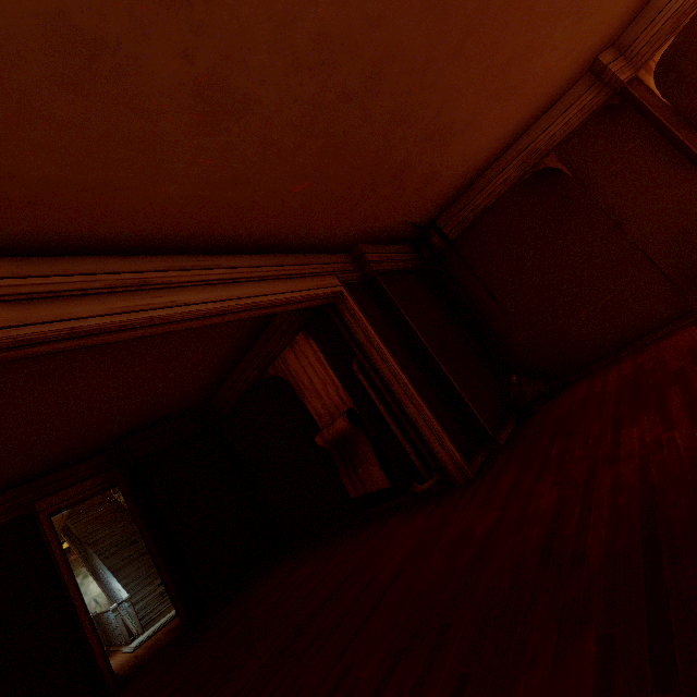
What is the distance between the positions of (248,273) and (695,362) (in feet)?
16.3

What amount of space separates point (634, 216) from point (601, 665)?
6.00 metres

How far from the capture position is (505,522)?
9.91 ft

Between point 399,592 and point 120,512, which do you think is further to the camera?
point 120,512

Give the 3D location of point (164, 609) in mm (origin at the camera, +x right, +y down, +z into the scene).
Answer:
(-4891, 6952, 9289)

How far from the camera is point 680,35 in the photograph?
448 centimetres

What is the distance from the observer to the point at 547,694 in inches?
58.5

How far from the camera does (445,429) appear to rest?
4934mm

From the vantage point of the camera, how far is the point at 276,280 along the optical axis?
4.41m

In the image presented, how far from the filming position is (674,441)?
102 inches

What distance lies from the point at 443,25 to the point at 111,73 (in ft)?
9.01

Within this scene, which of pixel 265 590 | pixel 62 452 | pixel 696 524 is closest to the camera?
pixel 696 524

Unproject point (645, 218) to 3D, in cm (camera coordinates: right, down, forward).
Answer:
(442, -194, 519)

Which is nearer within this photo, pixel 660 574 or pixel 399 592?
pixel 660 574

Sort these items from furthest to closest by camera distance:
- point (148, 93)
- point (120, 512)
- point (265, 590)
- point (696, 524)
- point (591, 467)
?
point (120, 512)
point (265, 590)
point (591, 467)
point (148, 93)
point (696, 524)

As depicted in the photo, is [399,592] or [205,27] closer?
[205,27]

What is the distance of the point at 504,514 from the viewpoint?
316 centimetres

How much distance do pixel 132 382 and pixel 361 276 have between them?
4007 mm

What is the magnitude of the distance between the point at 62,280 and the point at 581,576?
13.4 ft

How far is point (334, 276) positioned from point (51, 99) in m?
3.64

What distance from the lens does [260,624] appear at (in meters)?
4.39

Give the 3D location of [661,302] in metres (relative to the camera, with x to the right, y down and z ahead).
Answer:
(4.71, -0.70, 5.25)

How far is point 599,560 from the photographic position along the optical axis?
1989 millimetres
